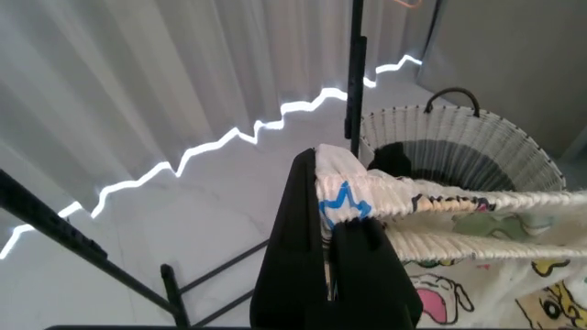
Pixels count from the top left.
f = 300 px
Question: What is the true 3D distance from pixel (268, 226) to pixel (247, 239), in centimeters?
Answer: ~9.6 cm

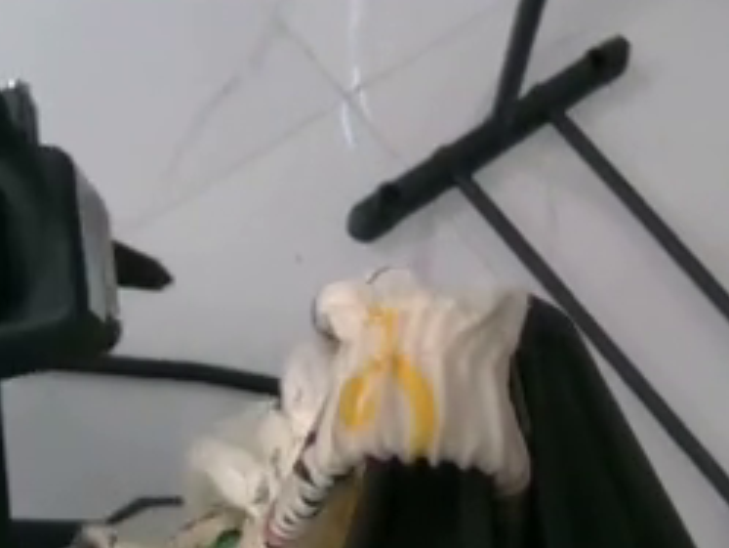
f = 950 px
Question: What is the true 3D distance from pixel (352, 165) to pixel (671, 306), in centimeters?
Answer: ~39.2 cm

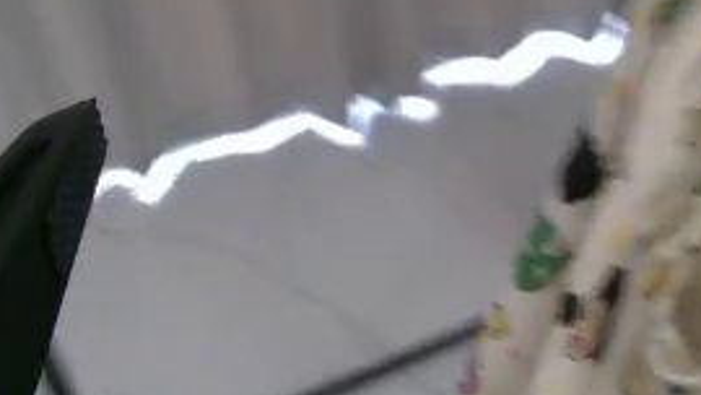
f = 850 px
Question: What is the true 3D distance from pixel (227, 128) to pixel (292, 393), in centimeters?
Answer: ~58.7 cm

